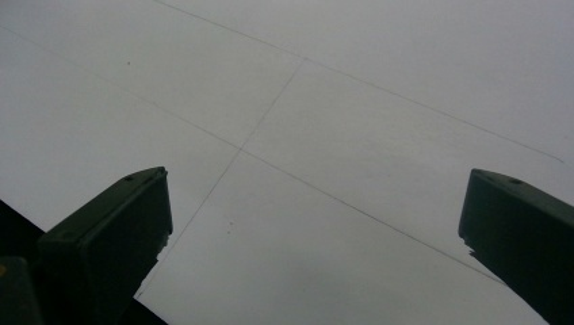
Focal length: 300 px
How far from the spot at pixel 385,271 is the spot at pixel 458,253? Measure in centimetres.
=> 4.4 cm.
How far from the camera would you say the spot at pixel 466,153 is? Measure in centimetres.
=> 19.5 cm.
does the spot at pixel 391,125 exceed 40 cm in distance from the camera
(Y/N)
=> N.
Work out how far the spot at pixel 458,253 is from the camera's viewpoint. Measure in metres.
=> 0.170 m.
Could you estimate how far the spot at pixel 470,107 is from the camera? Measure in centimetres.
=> 20.9 cm.
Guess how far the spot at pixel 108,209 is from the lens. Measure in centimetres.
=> 6.6 cm.
